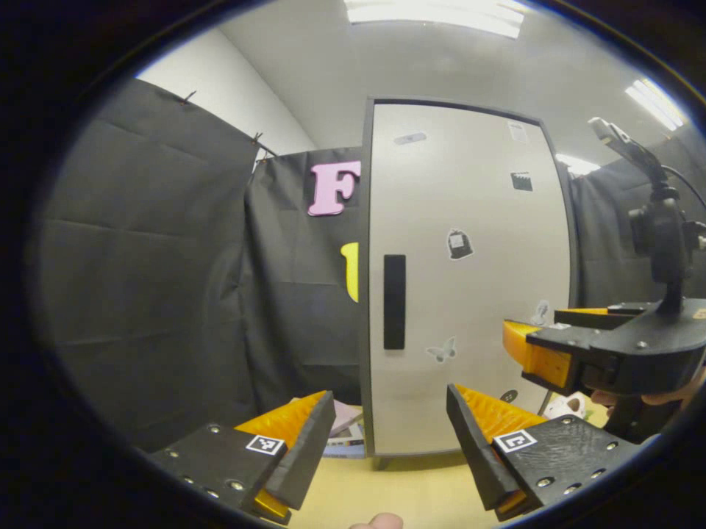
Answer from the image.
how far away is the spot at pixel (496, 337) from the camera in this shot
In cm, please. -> The camera is 31.9 centimetres from the spot at pixel (496, 337).
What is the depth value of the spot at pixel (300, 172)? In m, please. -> Its depth is about 1.182 metres.
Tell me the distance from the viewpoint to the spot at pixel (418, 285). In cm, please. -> Depth: 34.3 centimetres.
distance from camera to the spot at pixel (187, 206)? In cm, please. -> It's 78.9 centimetres away.
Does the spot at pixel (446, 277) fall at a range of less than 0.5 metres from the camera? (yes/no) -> Yes.
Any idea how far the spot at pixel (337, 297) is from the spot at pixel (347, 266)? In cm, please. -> approx 16.8 centimetres
